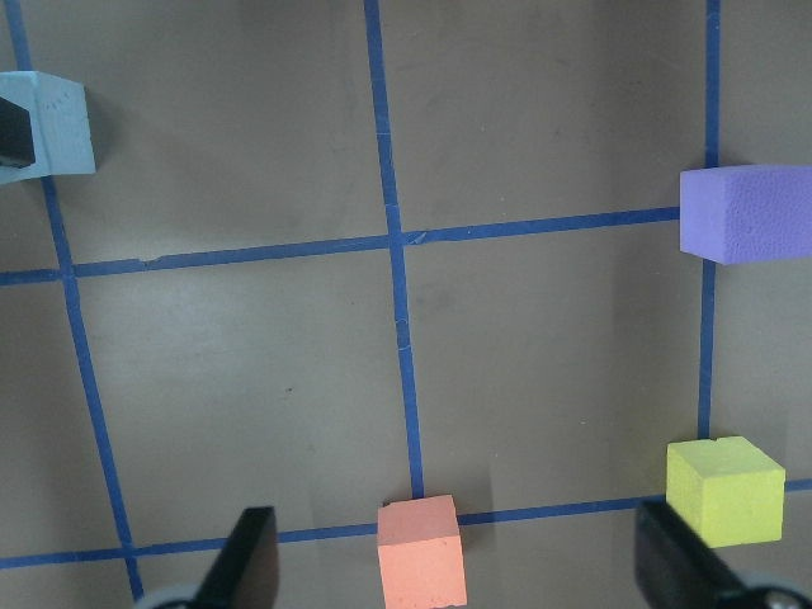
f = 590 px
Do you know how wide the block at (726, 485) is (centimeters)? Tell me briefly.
The block at (726, 485) is approximately 8.7cm in width.
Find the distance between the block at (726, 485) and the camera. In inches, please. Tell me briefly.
From where the picture was taken, the block at (726, 485) is about 16.7in away.
